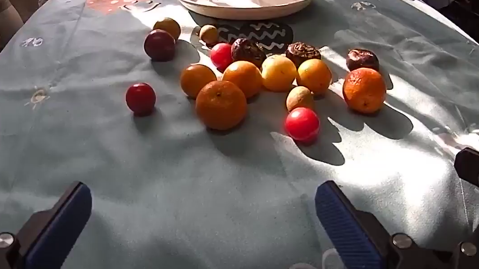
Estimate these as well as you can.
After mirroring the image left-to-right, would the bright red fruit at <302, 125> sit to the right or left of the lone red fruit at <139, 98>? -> left
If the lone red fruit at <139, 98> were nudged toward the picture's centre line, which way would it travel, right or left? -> right
